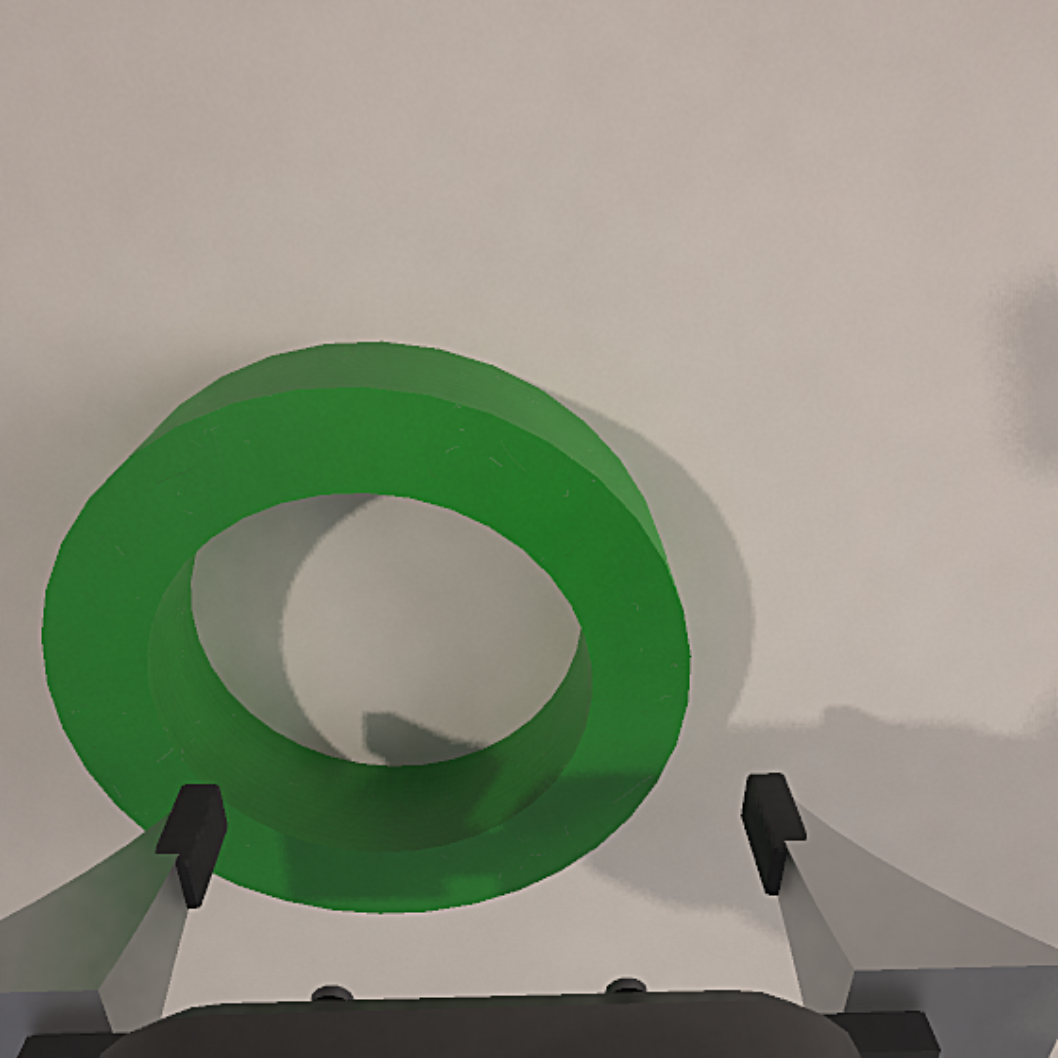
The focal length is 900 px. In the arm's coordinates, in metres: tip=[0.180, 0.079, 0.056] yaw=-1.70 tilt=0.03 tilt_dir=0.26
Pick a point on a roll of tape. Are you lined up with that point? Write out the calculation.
Roll of tape: pixel (312, 800)
Where the gripper would land: (489, 679)
Error right in the picture ≈ -0.035 m
Error up in the picture ≈ -0.019 m
Picture right, in the arm's axes = (cos(yaw), sin(yaw)) = (cos(-1.70), sin(-1.70)) = (-0.129, -0.992)
Picture up, in the arm's axes = (-sin(yaw), cos(yaw)) = (0.992, -0.129)
Move = error right × picture right + error up × picture up = -0.035 × (-0.129, -0.992) + (-0.019) × (0.992, -0.129) = (-0.014, 0.037) m
Target = tip + move = (0.180, 0.079) + (-0.014, 0.037) = (0.166, 0.116) m
Length of the move = √((-0.014)² + 0.037²) = 0.040 m
Lined up (within 0.02 m)? 0.040 ≥ 0.02, so no
